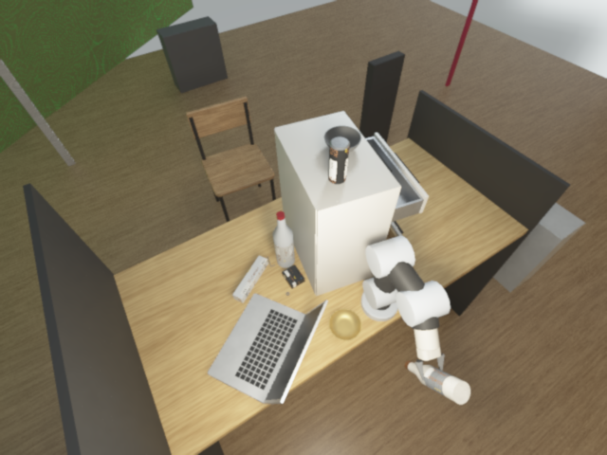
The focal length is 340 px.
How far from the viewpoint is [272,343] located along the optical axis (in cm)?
122.0

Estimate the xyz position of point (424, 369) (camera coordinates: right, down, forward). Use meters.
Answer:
(0.367, 0.430, 1.042)

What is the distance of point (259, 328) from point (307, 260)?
305 mm

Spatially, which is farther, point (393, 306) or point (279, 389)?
point (393, 306)

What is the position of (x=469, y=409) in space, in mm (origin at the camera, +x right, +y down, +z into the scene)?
(921, 1016, 1914)

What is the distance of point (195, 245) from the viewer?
1.501 meters

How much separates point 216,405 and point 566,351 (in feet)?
7.000

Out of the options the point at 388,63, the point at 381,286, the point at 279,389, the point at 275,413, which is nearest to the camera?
the point at 279,389

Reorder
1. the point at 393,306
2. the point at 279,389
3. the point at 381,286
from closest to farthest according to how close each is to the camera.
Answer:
the point at 279,389
the point at 381,286
the point at 393,306

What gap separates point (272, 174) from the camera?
2433 mm

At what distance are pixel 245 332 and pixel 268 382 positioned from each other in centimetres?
19.7

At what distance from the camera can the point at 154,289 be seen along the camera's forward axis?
137.6 cm

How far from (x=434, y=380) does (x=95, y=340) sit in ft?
3.073

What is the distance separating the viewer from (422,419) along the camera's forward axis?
189.1 centimetres

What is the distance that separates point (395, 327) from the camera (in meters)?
2.210

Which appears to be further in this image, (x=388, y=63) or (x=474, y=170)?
(x=388, y=63)

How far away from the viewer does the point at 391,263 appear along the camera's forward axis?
3.412 feet

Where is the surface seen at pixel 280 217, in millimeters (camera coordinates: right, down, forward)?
(-81, -35, 1199)

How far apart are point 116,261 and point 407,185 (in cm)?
226.9

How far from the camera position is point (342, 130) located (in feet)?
3.624

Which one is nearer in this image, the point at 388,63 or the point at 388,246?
the point at 388,246

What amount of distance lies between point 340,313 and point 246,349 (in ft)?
1.200

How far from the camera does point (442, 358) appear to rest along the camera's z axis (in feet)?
3.439
